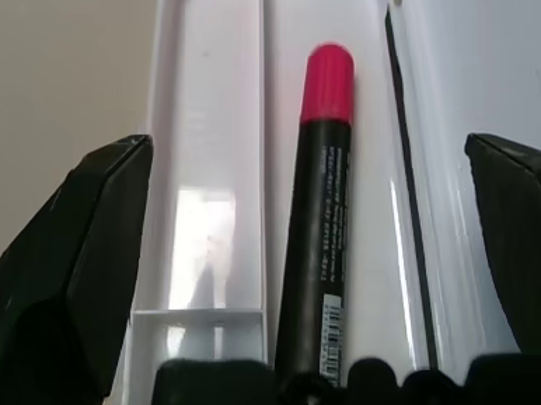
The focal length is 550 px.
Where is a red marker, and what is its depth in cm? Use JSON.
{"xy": [310, 323], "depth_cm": 14.5}
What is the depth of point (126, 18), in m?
0.209
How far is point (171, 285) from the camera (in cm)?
16.2
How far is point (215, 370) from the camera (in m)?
0.063
